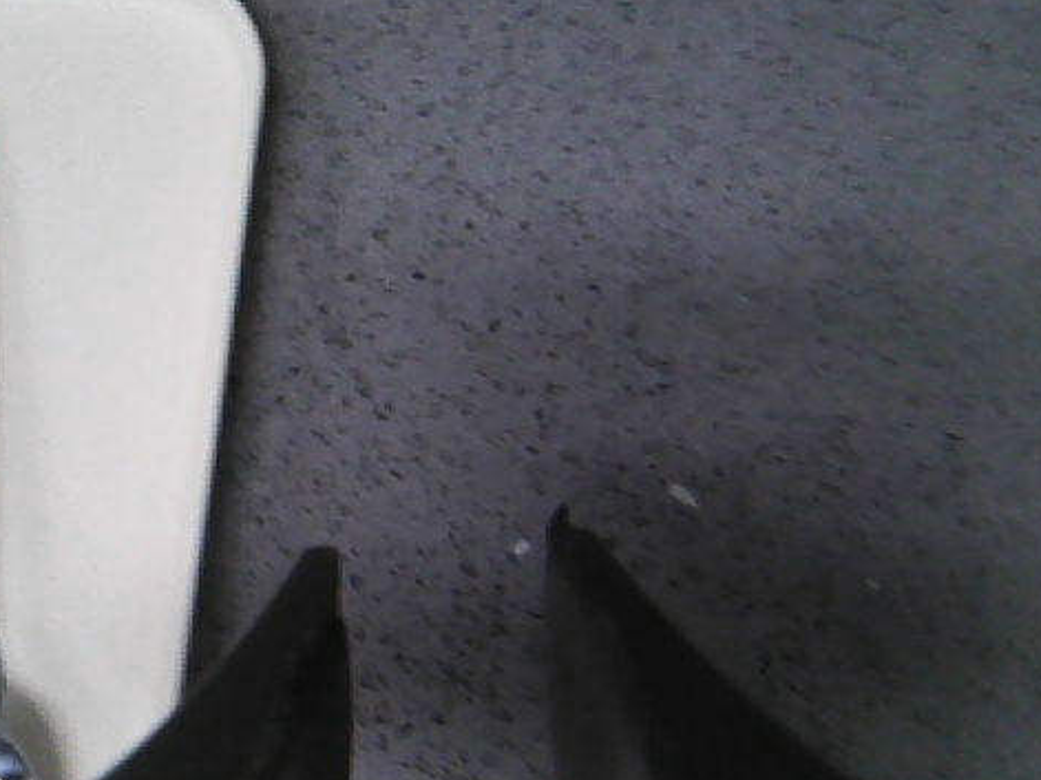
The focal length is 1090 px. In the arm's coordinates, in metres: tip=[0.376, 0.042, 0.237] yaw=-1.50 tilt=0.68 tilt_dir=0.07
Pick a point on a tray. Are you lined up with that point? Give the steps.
Tray: pixel (111, 60)
Spot straight below the gripper: (457, 651)
Error right in the picture ≈ -0.080 m
Error up in the picture ≈ 0.140 m
Picture right, in the arm's axes = (cos(yaw), sin(yaw)) = (cos(-1.50), sin(-1.50)) = (0.071, -0.997)
Picture up, in the arm's axes = (-sin(yaw), cos(yaw)) = (0.997, 0.071)
Move = error right × picture right + error up × picture up = -0.080 × (0.071, -0.997) + 0.140 × (0.997, 0.071) = (0.134, 0.090) m
New position = tip + move = (0.376, 0.042) + (0.134, 0.090) = (0.510, 0.132) m
Length of the move = √(0.134² + 0.090²) = 0.161 m
Lined up (within 0.02 m)? 0.161 ≥ 0.02, so no
